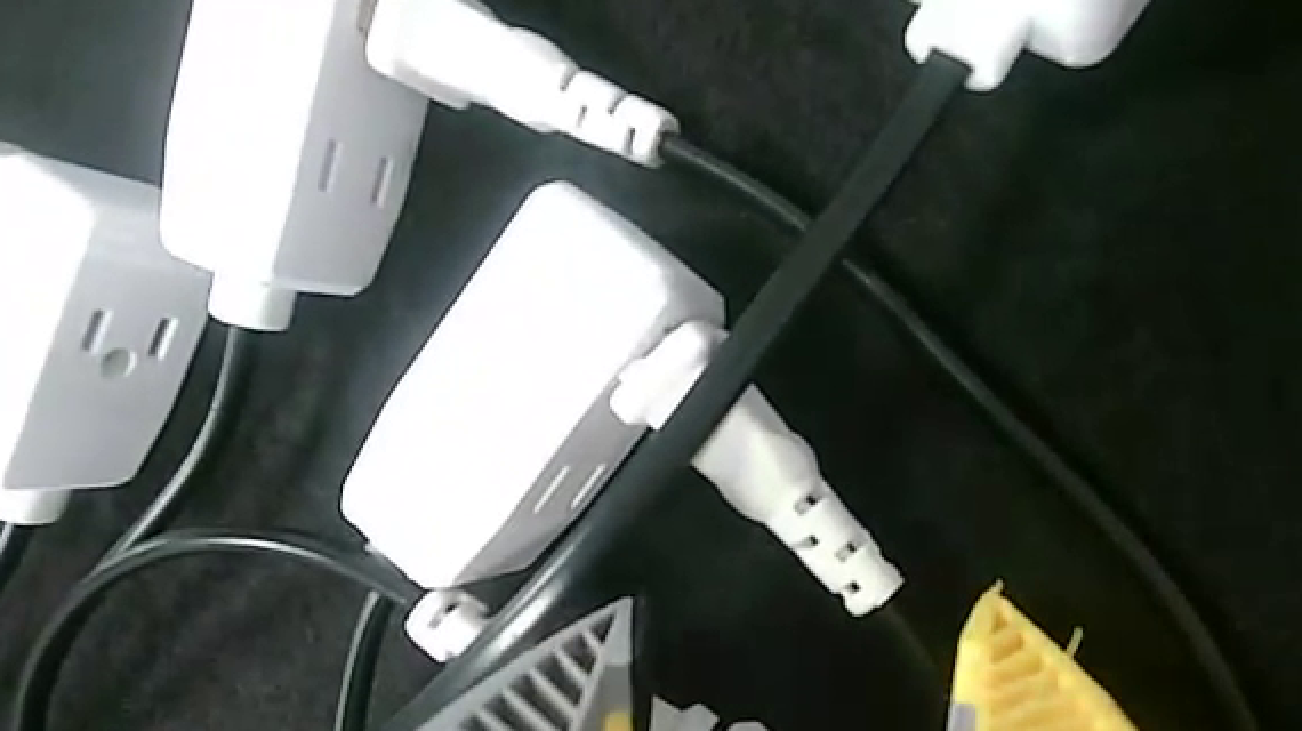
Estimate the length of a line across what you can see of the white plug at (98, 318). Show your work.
Physical size: about 4.9 cm
Opposite edges: (98, 172), (98, 487)
Size in the image = 487 - 172 = 315 px
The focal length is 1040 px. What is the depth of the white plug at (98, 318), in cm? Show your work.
Distance = focal length * physical size / size in the image = 1040 * 4.9 / 315 = 16.2 cm
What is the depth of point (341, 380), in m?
0.160
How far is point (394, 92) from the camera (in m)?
0.140
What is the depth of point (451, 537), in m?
0.122
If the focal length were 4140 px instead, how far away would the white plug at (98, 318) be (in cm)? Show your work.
Distance = focal length * physical size / size in the image = 4140 * 4.9 / 315 = 64.4 cm
